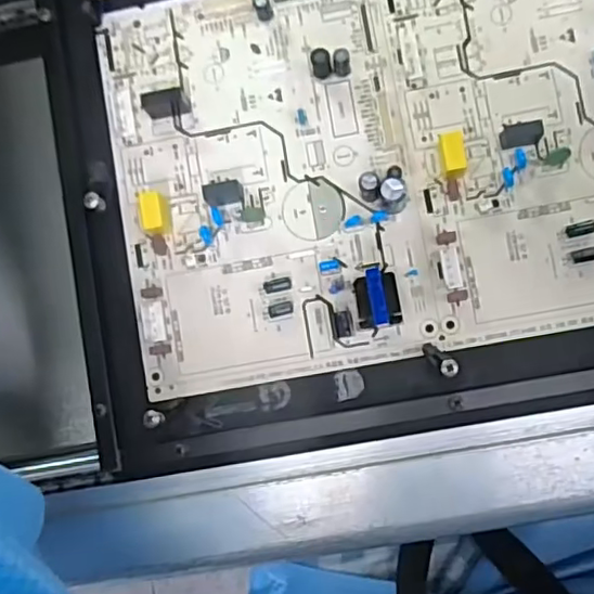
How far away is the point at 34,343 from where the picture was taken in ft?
1.446

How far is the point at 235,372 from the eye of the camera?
12.46 inches

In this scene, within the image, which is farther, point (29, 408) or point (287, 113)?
point (29, 408)

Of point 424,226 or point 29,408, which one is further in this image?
point 29,408

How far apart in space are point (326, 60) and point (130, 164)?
0.110 meters

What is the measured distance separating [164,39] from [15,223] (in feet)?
0.610

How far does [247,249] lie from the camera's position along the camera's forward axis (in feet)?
1.059

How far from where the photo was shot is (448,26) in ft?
1.062

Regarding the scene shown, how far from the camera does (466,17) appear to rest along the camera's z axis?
1.060ft

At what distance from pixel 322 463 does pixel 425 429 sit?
51 mm

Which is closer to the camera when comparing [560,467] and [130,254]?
[560,467]

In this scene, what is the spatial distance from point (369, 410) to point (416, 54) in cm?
17.4

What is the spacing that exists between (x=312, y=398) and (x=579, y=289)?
0.136 m

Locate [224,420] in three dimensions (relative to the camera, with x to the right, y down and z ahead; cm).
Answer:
(-3.5, 6.0, 31.4)

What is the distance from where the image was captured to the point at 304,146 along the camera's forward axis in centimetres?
32.6

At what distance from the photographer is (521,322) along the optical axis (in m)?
0.301

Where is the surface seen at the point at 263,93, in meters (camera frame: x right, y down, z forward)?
(-0.016, -0.101, 0.331)

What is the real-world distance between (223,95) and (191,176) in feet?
0.143

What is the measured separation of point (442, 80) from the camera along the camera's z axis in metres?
0.321

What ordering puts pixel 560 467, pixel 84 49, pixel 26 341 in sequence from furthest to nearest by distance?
pixel 26 341
pixel 84 49
pixel 560 467

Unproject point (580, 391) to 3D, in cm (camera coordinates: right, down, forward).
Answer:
(13.3, 4.5, 29.5)

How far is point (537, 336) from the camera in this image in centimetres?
29.9

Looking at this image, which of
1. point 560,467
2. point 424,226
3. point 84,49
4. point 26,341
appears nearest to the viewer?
point 560,467
